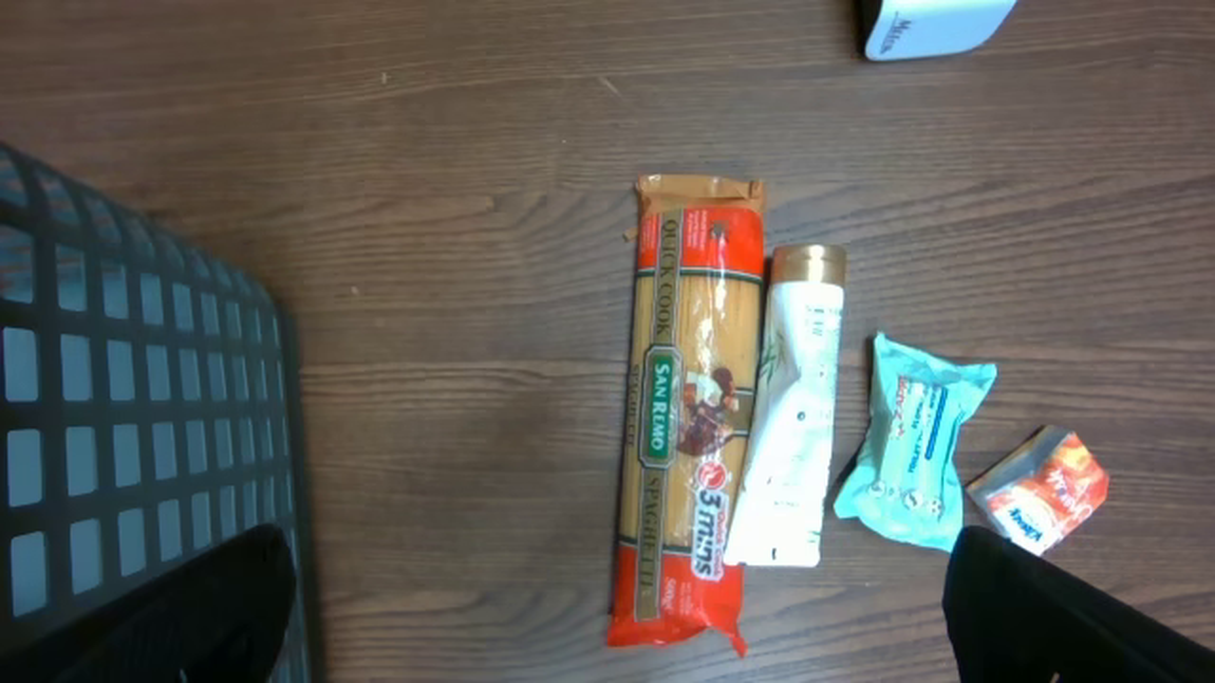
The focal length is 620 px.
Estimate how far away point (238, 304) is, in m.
0.386
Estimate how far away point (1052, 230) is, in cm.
43.5
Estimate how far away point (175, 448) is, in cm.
30.1
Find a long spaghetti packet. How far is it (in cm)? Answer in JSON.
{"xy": [693, 359], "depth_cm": 40.4}
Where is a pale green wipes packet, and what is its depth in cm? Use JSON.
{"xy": [900, 492], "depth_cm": 39.7}
